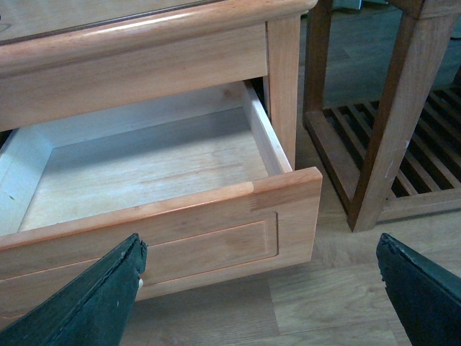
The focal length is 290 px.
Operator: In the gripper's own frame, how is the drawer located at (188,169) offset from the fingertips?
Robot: You'd move 70 mm left, 128 mm down and 286 mm forward.
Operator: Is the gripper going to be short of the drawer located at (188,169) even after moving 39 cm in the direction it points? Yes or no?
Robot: No.
